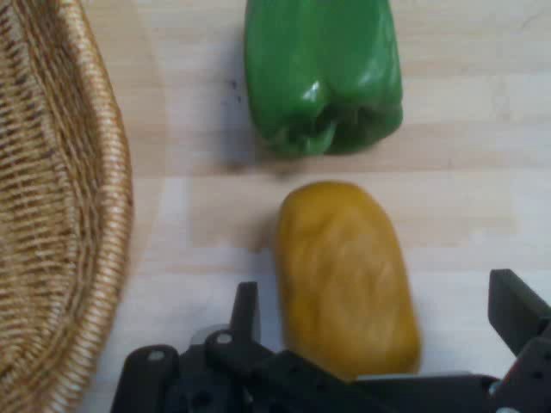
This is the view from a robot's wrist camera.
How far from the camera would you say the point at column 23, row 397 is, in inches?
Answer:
Somewhere near 9 in.
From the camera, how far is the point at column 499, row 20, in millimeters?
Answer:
264 mm from the camera.
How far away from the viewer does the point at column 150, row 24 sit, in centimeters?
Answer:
27 cm.
